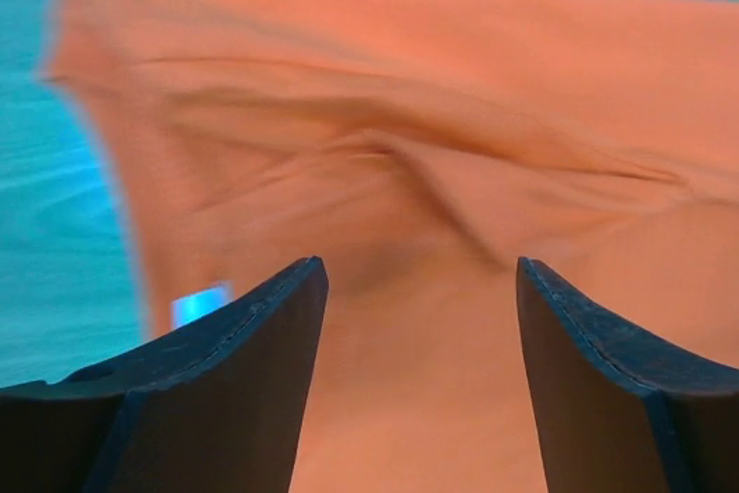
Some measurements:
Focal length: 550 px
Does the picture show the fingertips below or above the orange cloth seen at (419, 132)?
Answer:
below
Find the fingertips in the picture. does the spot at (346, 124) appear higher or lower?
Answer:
higher
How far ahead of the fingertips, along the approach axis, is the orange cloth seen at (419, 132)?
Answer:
6 cm
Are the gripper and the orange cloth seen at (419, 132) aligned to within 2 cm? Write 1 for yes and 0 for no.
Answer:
1
